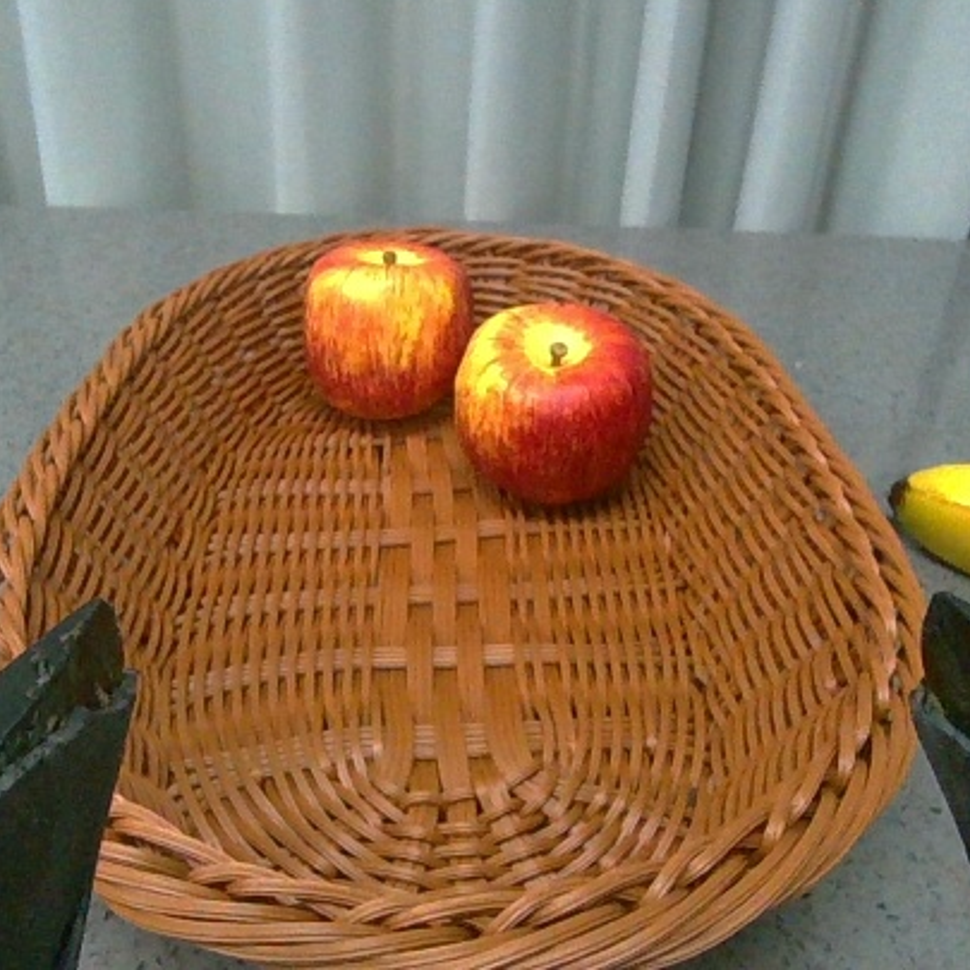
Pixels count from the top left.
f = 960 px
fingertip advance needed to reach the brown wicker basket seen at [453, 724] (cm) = 11
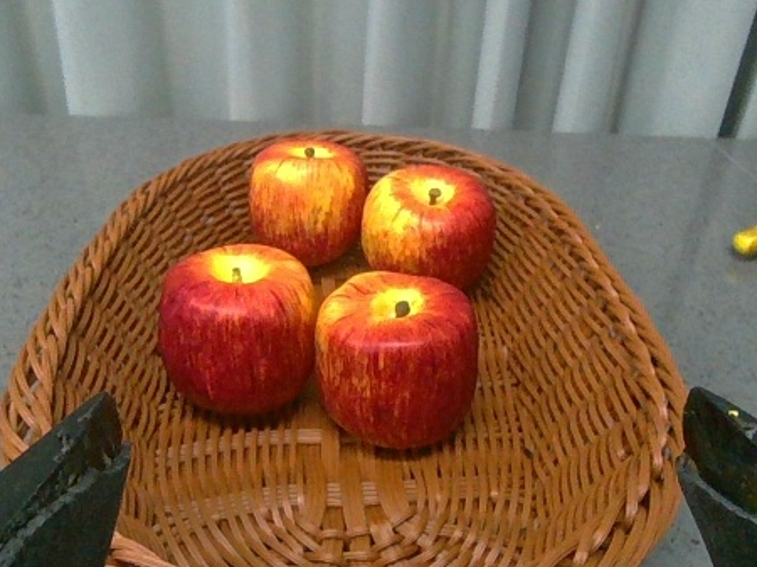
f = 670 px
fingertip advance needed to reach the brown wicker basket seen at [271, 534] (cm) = 8
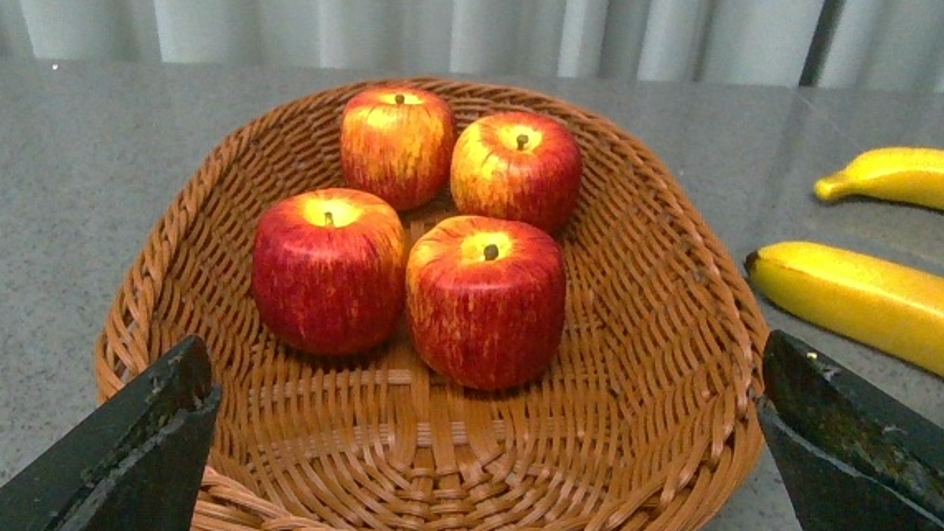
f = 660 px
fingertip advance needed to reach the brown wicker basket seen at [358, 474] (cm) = 8
